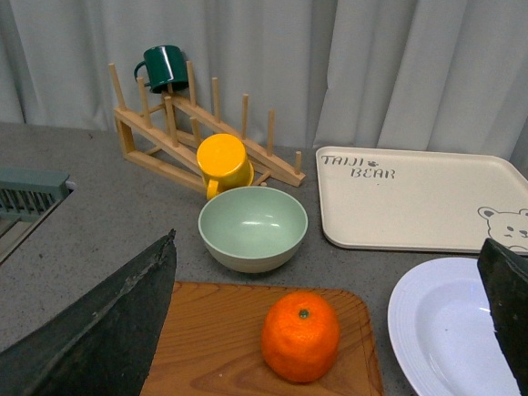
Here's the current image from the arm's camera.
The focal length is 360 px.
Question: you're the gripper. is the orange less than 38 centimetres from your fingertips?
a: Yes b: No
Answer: a

